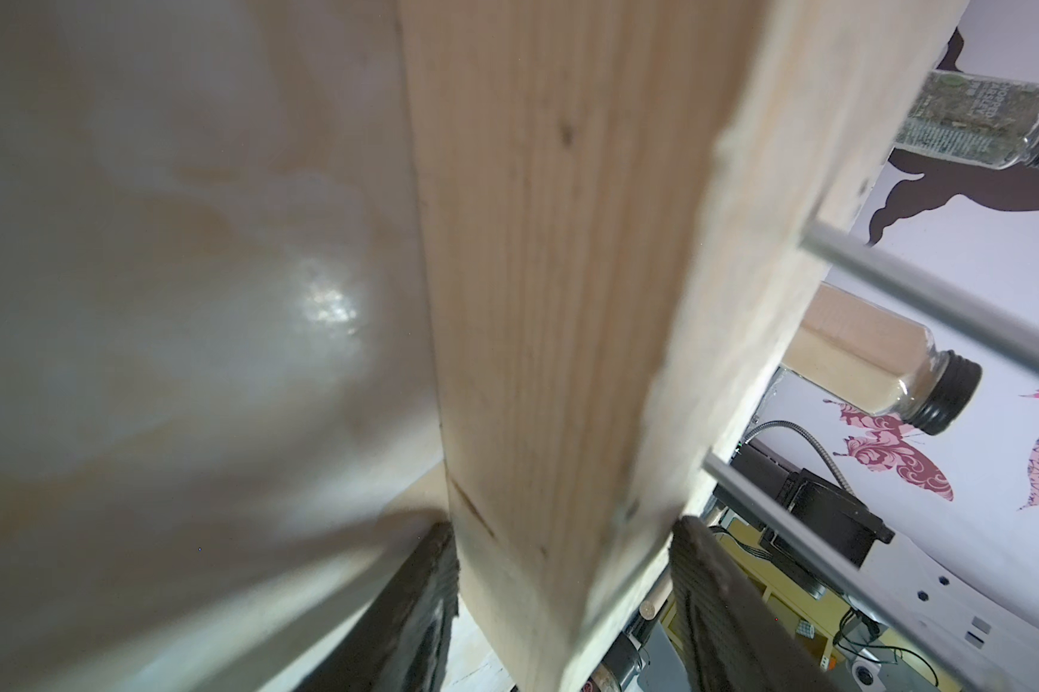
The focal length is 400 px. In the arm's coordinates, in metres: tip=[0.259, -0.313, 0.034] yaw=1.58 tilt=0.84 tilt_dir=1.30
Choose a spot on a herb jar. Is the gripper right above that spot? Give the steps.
Herb jar: at (982, 120)
Spot straight below the gripper: (498, 482)
Offset right in the picture: about 0.418 m
Offset up in the picture: about 0.021 m
Picture right, in the arm's axes = (cos(yaw), sin(yaw)) = (cos(1.58), sin(1.58)) = (-0.009, 1.000)
Picture up, in the arm's axes = (-sin(yaw), cos(yaw)) = (-1.000, -0.009)
Move = offset right * picture right + offset up * picture up = 0.418 * (-0.009, 1.000) + 0.021 * (-1.000, -0.009) = (-0.025, 0.418) m
New position = tip + move = (0.259, -0.313) + (-0.025, 0.418) = (0.234, 0.105) m
Length of the move = sqrt((-0.025)^2 + 0.418^2) = 0.419 m
Lined up (within 0.02 m)? 0.419 >= 0.02, so no
